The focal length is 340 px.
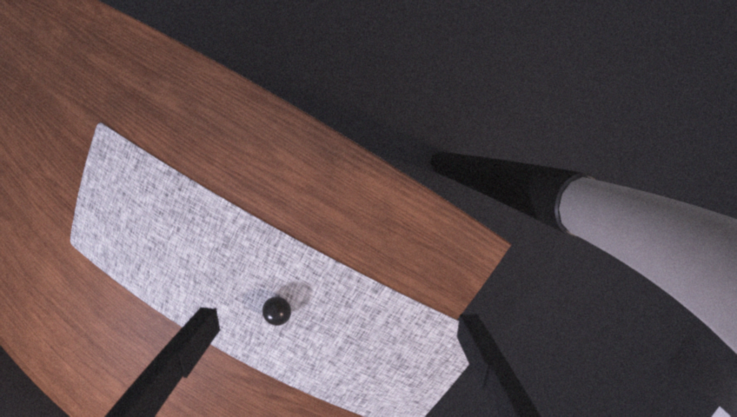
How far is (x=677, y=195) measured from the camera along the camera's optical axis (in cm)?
135.2

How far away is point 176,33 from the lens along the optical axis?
121.6 cm

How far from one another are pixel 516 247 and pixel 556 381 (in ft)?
3.042

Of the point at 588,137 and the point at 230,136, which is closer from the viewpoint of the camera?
the point at 230,136

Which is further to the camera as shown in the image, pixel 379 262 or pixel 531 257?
pixel 531 257

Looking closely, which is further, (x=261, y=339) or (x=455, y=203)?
(x=455, y=203)

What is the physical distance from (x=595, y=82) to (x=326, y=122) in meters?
1.239

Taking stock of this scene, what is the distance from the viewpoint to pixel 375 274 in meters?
0.440

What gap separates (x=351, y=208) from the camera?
0.423 meters

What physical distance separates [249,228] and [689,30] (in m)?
2.430

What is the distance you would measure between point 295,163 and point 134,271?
31.7 centimetres

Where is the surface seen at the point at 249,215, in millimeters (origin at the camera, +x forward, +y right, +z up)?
(422, -153, -8)

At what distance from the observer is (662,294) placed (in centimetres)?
146.5

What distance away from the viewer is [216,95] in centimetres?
39.5

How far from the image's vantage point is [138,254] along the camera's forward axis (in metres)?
0.434

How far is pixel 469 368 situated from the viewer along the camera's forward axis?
4.988 feet

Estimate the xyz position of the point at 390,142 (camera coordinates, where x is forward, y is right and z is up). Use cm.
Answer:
(131.7, 8.7, 25.7)
